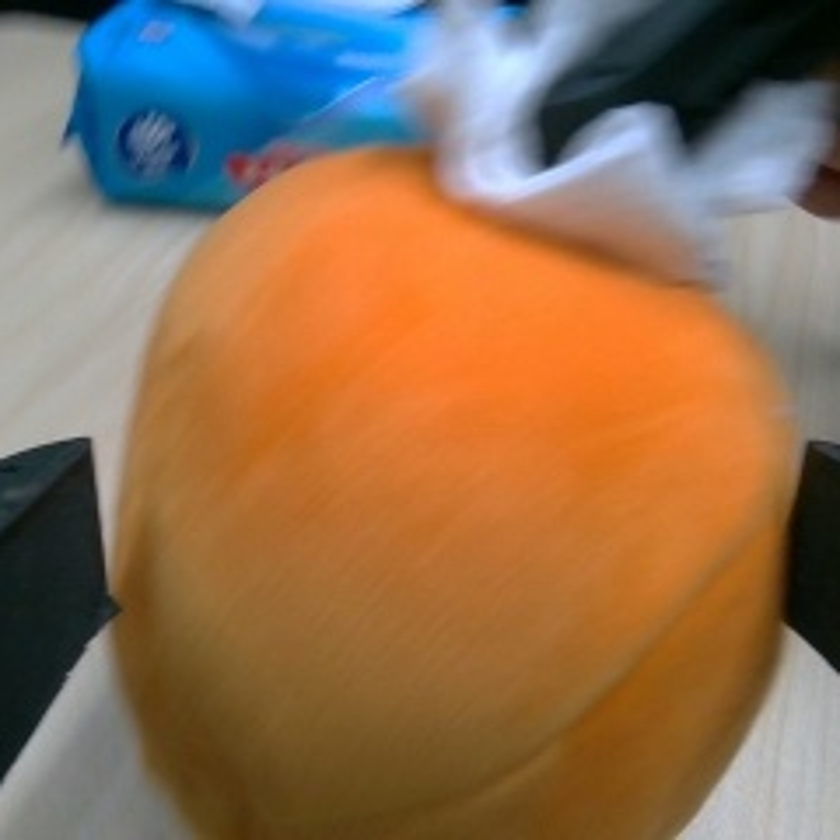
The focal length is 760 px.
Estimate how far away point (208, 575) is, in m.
0.092
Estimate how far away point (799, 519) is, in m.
0.091
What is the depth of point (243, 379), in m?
0.095
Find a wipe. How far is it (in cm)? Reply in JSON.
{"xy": [635, 197], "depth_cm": 10.0}
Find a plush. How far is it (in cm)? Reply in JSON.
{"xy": [460, 488], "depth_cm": 8.5}
